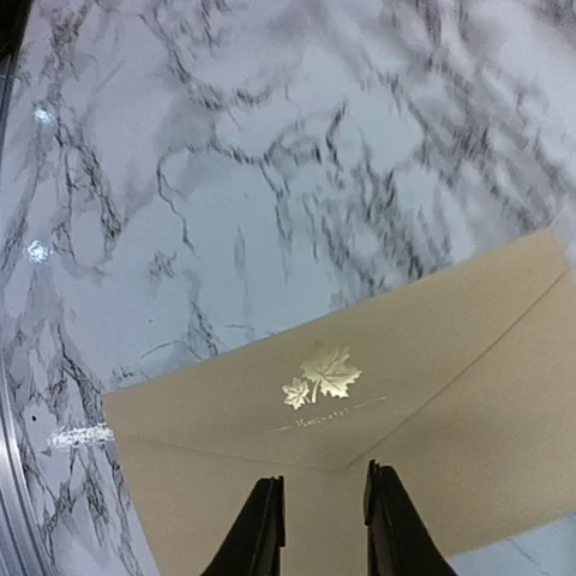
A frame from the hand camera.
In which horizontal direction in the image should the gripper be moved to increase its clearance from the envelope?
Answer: left
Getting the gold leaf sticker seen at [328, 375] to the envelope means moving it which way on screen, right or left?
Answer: right
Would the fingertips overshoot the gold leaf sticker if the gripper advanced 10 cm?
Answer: yep
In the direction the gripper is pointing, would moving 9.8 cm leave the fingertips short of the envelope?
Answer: nope
